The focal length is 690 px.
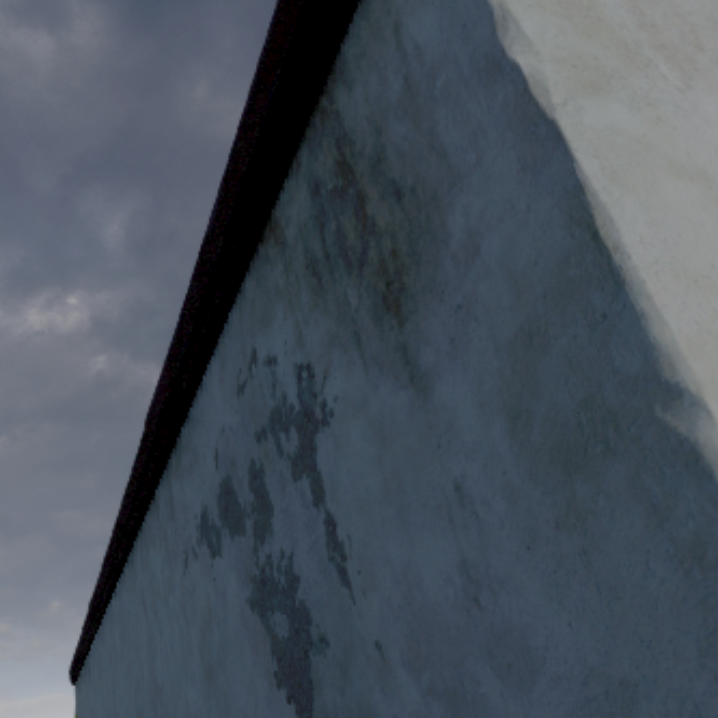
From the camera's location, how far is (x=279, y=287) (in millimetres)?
2071

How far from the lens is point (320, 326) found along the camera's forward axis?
5.90 ft

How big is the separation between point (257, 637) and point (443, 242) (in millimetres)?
1620

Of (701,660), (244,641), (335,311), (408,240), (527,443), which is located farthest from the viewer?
(244,641)

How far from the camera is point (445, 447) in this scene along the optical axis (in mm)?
1284

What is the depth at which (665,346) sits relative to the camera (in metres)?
0.86

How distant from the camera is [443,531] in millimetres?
1290

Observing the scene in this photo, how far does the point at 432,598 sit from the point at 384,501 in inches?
9.5

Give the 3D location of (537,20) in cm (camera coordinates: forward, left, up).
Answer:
(117, -29, 55)

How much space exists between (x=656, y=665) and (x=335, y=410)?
0.98 metres

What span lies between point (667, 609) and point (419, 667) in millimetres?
650

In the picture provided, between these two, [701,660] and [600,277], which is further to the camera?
[600,277]

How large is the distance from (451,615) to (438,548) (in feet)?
0.40

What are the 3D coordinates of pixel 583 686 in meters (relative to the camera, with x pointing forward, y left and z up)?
(0.98, -0.31, -0.46)

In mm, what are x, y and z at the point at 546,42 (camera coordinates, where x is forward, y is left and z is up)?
(1140, -293, 500)

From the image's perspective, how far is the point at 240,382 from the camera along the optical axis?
244 cm

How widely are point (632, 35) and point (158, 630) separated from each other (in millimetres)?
3924

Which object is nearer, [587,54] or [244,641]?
[587,54]

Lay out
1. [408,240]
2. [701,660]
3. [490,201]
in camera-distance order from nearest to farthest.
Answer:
[701,660]
[490,201]
[408,240]

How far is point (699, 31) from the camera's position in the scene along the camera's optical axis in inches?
54.9

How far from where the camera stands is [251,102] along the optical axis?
202 cm

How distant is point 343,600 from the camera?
168cm

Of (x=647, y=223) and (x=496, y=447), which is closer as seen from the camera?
(x=647, y=223)
